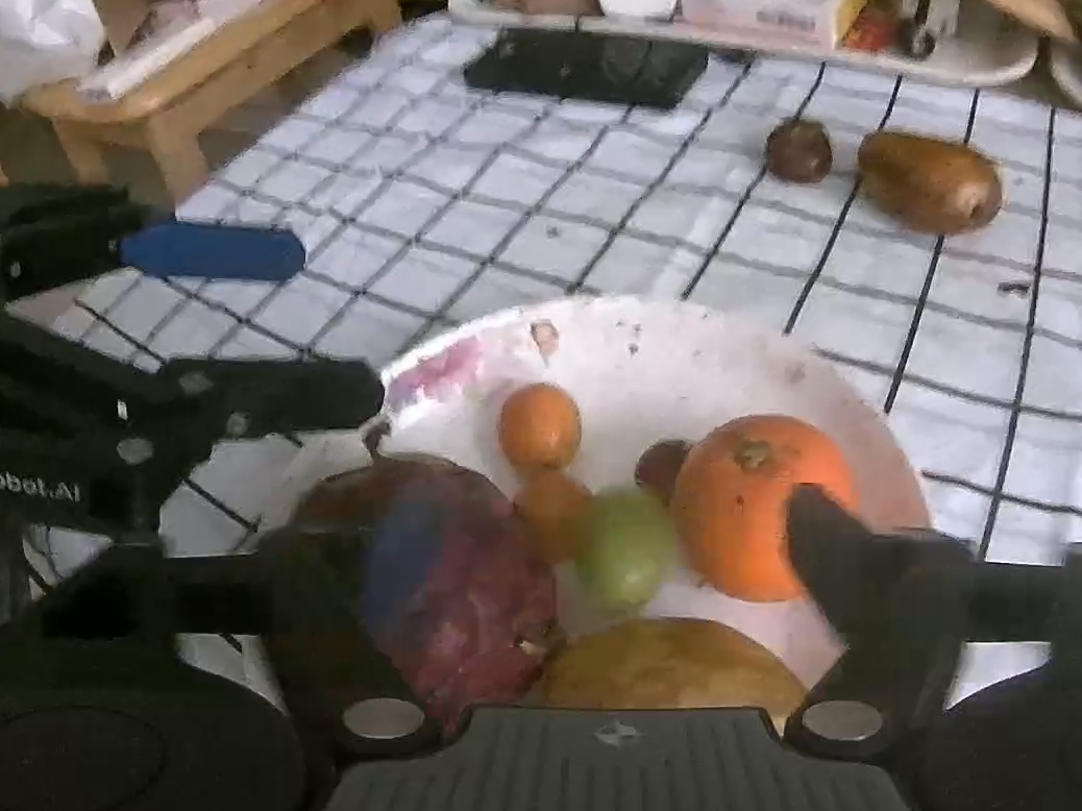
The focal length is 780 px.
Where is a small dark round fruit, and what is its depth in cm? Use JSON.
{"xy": [798, 150], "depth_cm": 36.0}
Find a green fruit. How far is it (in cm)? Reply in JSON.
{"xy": [626, 546], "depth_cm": 20.5}
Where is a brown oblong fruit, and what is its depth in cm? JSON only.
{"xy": [931, 181], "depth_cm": 31.1}
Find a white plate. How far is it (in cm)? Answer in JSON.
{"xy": [658, 343], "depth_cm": 27.4}
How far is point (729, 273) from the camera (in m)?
0.328
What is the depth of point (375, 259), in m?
0.366
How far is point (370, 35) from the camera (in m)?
0.948
